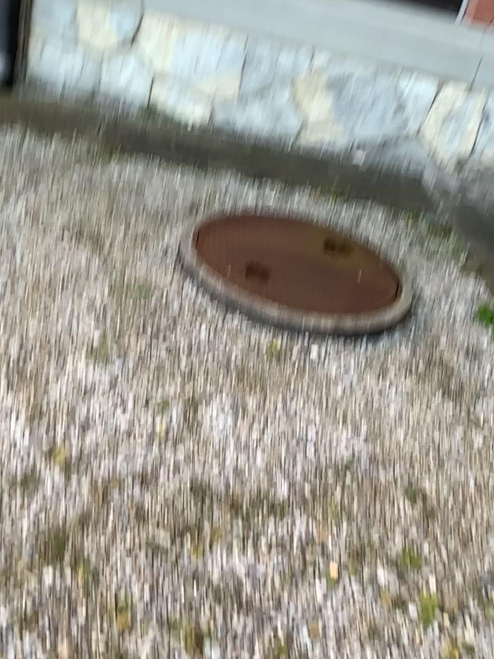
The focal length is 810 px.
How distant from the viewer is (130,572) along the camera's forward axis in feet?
6.36

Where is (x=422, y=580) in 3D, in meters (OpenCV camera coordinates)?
(0.45, 0.63, 2.08)

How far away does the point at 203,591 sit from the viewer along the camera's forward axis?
1.93 meters

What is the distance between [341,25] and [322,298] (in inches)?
81.0

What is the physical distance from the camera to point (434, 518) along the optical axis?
229cm

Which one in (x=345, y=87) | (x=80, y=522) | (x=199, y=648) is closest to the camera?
(x=199, y=648)

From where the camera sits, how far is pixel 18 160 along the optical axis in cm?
387

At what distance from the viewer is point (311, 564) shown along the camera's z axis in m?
2.05

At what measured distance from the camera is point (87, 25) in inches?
171

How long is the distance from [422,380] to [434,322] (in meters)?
0.48

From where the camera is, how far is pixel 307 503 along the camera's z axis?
7.33ft

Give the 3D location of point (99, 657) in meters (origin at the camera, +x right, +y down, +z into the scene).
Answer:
(-0.30, 0.68, 1.75)

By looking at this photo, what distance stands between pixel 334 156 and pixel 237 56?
81 cm

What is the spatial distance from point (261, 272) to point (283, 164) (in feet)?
4.86

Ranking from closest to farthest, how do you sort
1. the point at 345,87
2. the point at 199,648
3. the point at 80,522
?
the point at 199,648 → the point at 80,522 → the point at 345,87

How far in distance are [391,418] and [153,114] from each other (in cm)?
263

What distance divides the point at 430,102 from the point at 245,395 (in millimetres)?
2762

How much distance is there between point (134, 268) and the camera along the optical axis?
316 centimetres

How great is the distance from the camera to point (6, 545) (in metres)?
1.94

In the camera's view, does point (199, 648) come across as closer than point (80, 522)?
Yes

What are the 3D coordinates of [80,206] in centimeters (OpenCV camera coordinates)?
(-73, -54, 355)

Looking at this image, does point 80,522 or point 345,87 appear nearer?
point 80,522
